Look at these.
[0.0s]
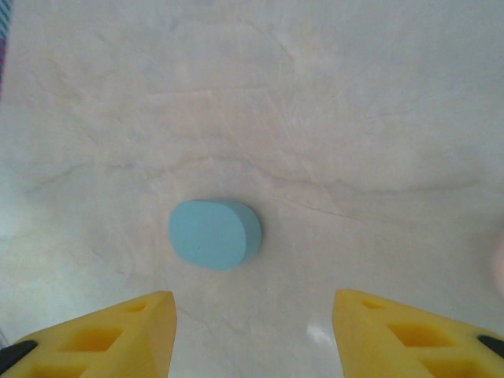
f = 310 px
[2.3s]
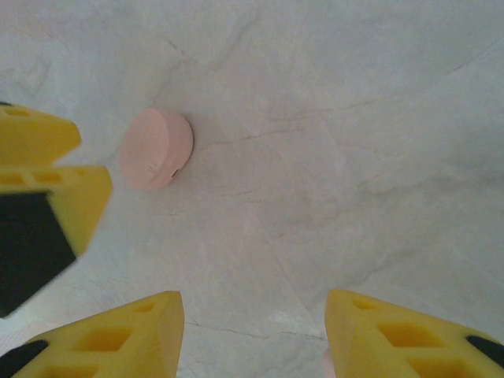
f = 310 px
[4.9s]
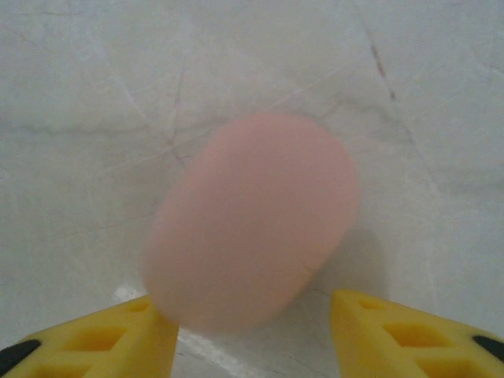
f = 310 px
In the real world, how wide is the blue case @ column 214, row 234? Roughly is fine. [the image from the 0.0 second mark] roughly 4 centimeters
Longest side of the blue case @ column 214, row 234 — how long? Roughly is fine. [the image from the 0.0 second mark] roughly 6 centimeters
